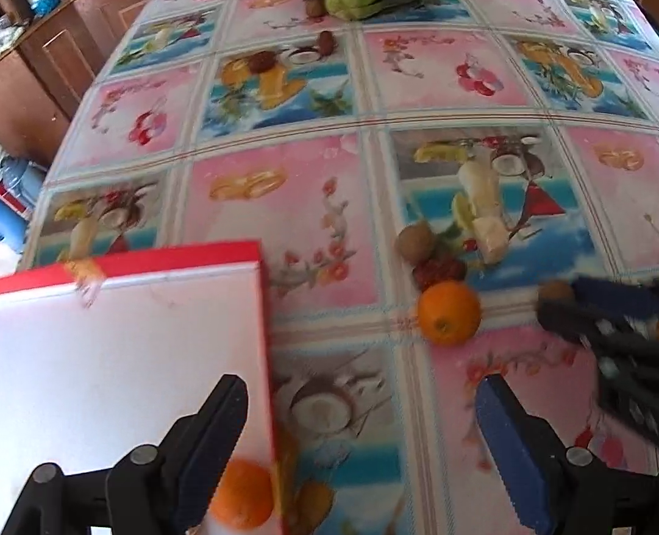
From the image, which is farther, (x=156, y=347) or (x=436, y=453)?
(x=156, y=347)

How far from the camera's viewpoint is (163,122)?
0.29 m

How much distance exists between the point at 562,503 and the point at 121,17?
4.807 ft

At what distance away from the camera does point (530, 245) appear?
0.20 metres

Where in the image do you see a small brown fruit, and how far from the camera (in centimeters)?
[554,291], 17.0 centimeters

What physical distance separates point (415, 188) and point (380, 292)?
7.3 centimetres

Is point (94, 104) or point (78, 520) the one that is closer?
point (78, 520)

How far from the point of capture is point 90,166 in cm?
27.3

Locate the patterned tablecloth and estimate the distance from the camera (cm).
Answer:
(424, 85), 27.0 cm

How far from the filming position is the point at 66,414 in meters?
0.18

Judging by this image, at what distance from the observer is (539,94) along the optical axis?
257 mm

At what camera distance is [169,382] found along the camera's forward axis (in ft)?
0.61

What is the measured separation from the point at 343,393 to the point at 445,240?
0.10 meters

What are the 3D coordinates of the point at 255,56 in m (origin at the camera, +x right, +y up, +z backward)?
(-0.068, 0.187, -0.291)

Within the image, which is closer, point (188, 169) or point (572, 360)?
point (572, 360)

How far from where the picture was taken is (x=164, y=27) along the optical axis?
0.38m

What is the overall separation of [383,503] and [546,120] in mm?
287

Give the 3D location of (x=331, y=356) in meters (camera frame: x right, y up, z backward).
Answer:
(0.001, -0.046, -0.189)

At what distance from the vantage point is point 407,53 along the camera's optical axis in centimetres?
29.2

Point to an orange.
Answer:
[242, 495]

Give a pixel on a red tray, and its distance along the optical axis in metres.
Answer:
[119, 370], 0.190 metres
